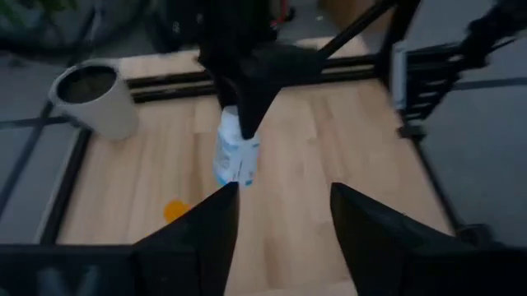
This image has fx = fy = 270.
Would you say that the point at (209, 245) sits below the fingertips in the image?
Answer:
Yes.
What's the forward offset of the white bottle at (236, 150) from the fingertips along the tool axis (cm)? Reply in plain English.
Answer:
Along where the gripper points, the separation between its tips and the white bottle at (236, 150) is 17.3cm.
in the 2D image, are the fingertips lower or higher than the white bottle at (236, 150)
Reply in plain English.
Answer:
In the 2D image, the fingertips appear lower than the white bottle at (236, 150).
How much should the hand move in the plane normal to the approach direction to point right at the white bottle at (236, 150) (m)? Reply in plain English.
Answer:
The sideways and vertical offset from the gripper's axis to the white bottle at (236, 150) is 0.041m to the left and 0.043m down.
